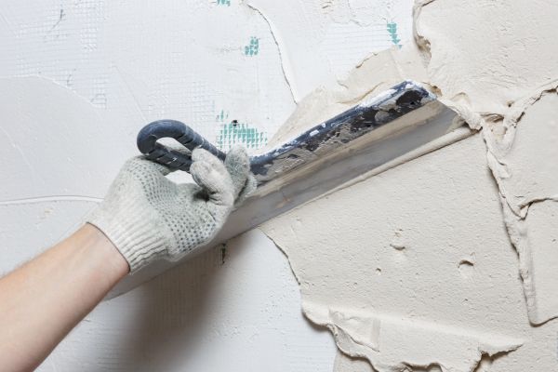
In the real world, the longest dimension of the plastering trowel at (312, 156) is about 453mm.
In the real world, the longest dimension of the glove cuff at (131, 232) is about 87mm.
From the image, the width of the gray knitted glove at (171, 205) is estimated at 109mm.
Measured in 3D, the distance from the glove cuff at (131, 232) to the plastering trowel at (312, 156) is 233mm.
